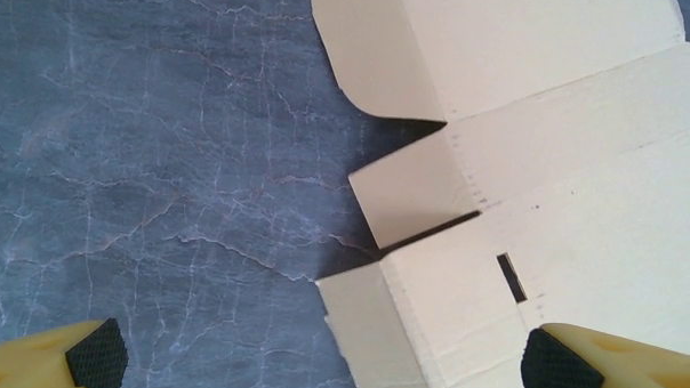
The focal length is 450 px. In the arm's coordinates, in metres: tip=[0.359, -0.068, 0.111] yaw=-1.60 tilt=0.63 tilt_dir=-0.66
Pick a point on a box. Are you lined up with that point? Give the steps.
Box: at (553, 131)
Where the gripper would land if it went straight down: (231, 272)
Gap right in the picture ≈ 0.129 m
Gap up in the picture ≈ 0.058 m
Picture right, in the arm's axes = (cos(yaw), sin(yaw)) = (cos(-1.60), sin(-1.60)) = (-0.029, -1.000)
Picture up, in the arm's axes = (-sin(yaw), cos(yaw)) = (1.000, -0.029)
Move = gap right * picture right + gap up * picture up = 0.129 * (-0.029, -1.000) + 0.058 * (1.000, -0.029) = (0.054, -0.131) m
Goal = tip + move = (0.359, -0.068) + (0.054, -0.131) = (0.413, -0.199) m
Length of the move = sqrt(0.054^2 + (-0.131)^2) = 0.142 m
Lined up (within 0.02 m)? 0.142 >= 0.02, so no
